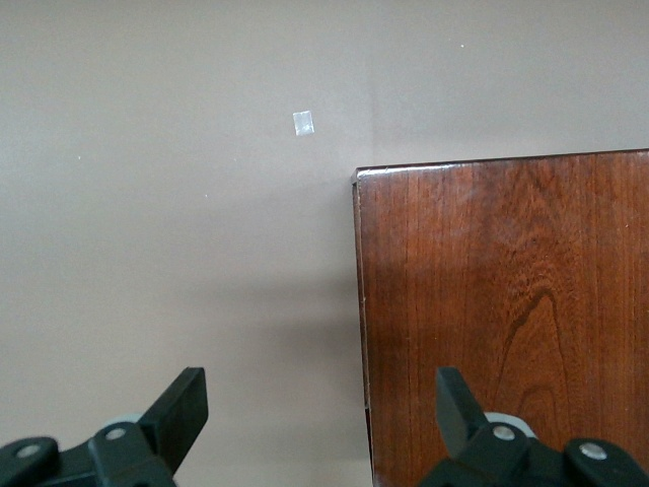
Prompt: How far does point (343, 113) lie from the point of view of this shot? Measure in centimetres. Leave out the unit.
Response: 52.6

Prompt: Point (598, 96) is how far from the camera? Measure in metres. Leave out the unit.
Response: 0.515

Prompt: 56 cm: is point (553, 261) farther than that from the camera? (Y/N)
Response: N

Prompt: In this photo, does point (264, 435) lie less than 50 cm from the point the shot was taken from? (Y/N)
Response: N

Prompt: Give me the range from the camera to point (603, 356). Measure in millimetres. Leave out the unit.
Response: 345

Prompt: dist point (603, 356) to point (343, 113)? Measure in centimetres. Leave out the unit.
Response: 40.0

